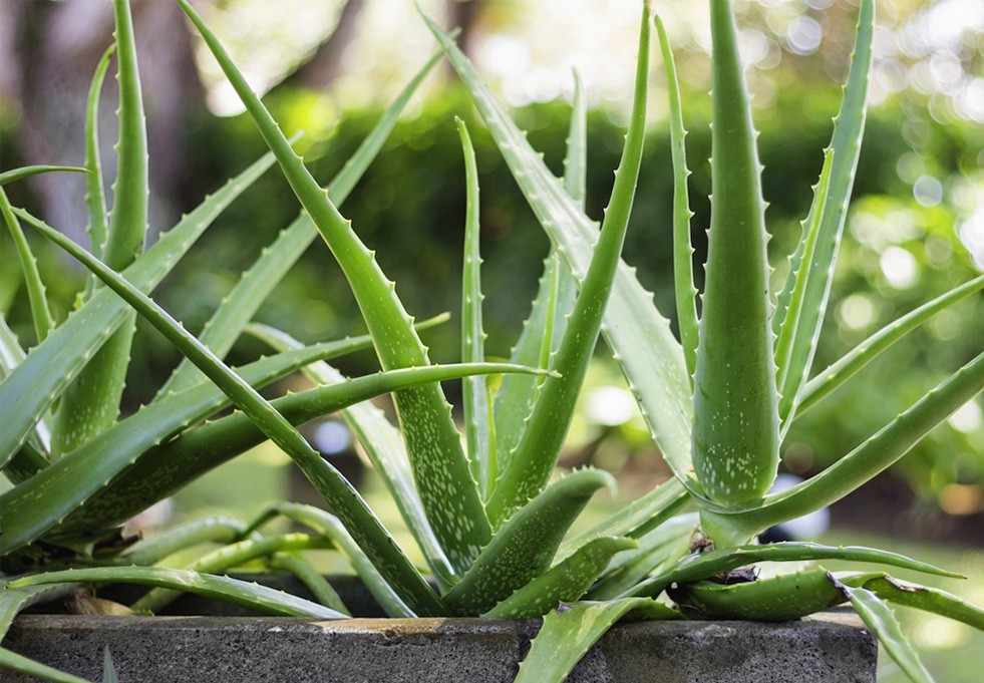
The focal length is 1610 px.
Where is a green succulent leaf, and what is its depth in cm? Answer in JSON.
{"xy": [625, 302], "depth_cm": 135.5}
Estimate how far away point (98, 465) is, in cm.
127.4
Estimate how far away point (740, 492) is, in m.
1.198
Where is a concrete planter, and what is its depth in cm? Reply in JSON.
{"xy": [439, 652], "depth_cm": 118.4}
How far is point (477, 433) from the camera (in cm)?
139.9
